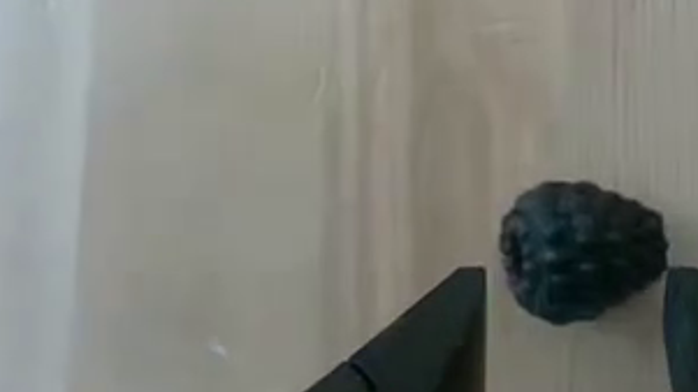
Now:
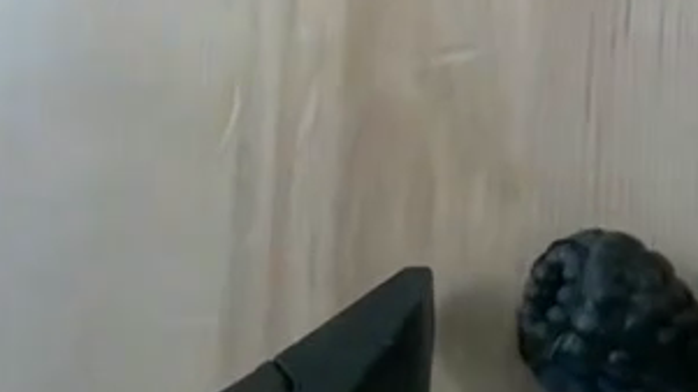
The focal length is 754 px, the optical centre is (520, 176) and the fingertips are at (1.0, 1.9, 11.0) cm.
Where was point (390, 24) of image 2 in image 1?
[446, 4]
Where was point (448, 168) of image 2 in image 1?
[501, 120]
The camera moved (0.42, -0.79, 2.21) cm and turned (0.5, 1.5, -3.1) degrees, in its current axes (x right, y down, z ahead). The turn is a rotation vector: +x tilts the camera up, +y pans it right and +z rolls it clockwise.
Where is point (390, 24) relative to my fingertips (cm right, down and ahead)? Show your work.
Match in image 1: (446, 4)
Lens distortion: small
Corrected for the turn = (446, 4) rotated by (-0.5, -1.5, 3.1) degrees = (435, 6)
Parallax in x = 435 − 390 = 45 px
Pixels from centre = 435 − 520 = -85 px
Depth = (focal length × move right − pixels from centre × move ahead) ÷ parallax = (754 × 0.42 − (-85) × 2.21) ÷ 45 = (316.68 − (-187.85)) ÷ 45 = 504.53 ÷ 45 = 11.2 cm
Right of the camera = (x − centre x) × depth ÷ focal length = (390 − 520) × 11.2 ÷ 754 = -1.9 cm
Down from the camera = (y − centre y) × depth ÷ focal length = (24 − 176) × 11.2 ÷ 754 = -2.3 cm
Offset = (right, down, depth) − fingertips = (-1.9, -2.3, 11.2) − (1.0, 1.9, 11.0) = (-2.9, -4.2, 0.2) cm
Between the fingers? no
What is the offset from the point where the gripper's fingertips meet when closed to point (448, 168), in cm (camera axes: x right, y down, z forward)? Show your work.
Match in image 1: (501, 120)
Lens distortion: small
Corrected for the turn = (501, 120) rotated by (-0.5, -1.5, 3.1) degrees = (484, 125)
Parallax in y = 125 − 168 = -43 px
Pixels from centre = 125 − 176 = -51 px
Depth = (focal length × move down − pixels from centre × move ahead) ÷ parallax = (754 × (-0.79) − (-51) × 2.21) ÷ (-43) = (-595.66 − (-112.71)) ÷ (-43) = -482.95 ÷ (-43) = 11.2 cm
Right of the camera = (x − centre x) × depth ÷ focal length = (448 − 520) × 11.2 ÷ 754 = -1.1 cm
Down from the camera = (y − centre y) × depth ÷ focal length = (168 − 176) × 11.2 ÷ 754 = -0.1 cm
Offset = (right, down, depth) − fingertips = (-1.1, -0.1, 11.2) − (1.0, 1.9, 11.0) = (-2.1, -2.0, 0.2) cm
Between the fingers? no
